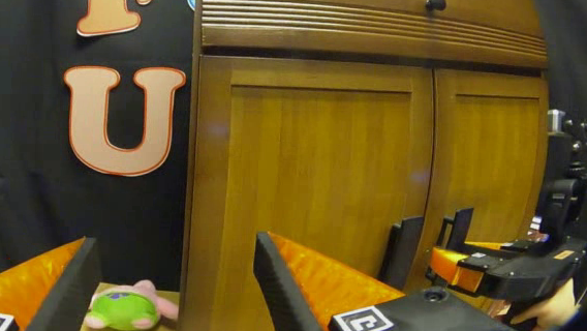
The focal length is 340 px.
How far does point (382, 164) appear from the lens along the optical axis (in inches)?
14.98

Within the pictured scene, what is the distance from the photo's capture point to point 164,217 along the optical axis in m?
0.913

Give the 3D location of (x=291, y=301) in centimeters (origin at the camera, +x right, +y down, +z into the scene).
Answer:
(0.4, 5.5, 11.1)

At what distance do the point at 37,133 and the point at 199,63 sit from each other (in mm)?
778

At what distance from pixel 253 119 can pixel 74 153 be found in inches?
28.86

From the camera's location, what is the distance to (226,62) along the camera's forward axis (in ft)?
0.984

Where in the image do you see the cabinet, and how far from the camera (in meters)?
[330,169], 0.362 meters

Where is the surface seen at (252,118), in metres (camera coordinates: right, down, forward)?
(-0.040, -0.053, 0.323)

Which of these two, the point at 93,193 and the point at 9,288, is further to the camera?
the point at 93,193

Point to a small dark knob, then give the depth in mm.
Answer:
(433, 2), 333 mm

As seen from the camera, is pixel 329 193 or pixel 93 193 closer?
pixel 329 193

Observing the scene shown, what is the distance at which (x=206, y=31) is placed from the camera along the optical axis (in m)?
0.286

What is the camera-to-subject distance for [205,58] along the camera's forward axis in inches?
11.52

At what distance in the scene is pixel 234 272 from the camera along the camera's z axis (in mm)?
368

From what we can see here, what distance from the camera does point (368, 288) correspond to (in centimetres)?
11.7

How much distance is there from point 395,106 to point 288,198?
16.4 centimetres

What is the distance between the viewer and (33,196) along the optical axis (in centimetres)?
79.2

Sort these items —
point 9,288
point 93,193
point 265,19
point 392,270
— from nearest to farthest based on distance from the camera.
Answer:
point 9,288, point 265,19, point 392,270, point 93,193

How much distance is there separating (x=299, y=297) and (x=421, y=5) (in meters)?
0.370
